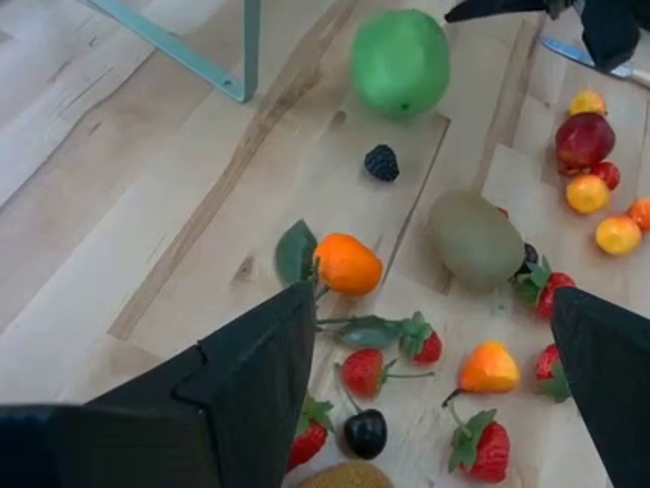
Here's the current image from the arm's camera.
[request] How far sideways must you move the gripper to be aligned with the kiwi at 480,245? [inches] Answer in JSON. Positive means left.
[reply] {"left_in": -1.8}
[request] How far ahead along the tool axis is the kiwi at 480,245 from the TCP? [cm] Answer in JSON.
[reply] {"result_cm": 19.6}
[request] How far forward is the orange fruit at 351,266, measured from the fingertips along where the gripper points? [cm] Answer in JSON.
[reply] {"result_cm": 16.4}
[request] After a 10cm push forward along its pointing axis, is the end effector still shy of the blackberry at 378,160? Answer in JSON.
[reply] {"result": true}
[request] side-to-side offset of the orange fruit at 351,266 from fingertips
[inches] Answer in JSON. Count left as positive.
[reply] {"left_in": 1.3}
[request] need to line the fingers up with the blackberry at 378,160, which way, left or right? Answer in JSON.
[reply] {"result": "left"}
